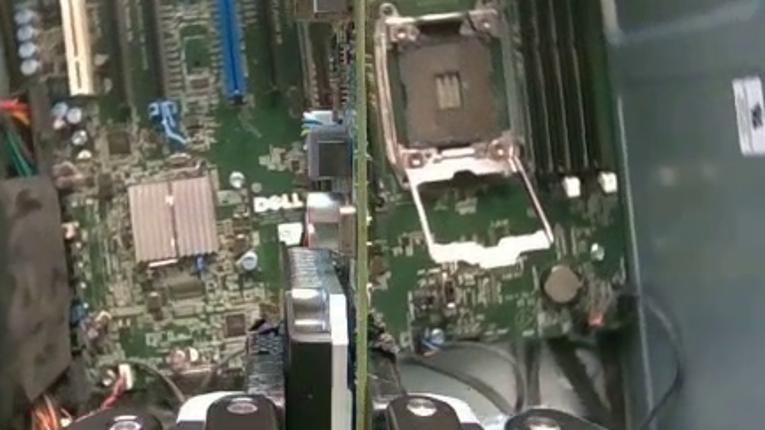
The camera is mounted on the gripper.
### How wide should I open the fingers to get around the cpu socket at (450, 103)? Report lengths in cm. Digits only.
7.8

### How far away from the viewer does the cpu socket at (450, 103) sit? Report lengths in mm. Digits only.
380

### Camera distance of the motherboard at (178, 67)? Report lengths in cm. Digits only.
37.8

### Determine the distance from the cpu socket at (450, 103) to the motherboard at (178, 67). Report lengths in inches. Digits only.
5.9

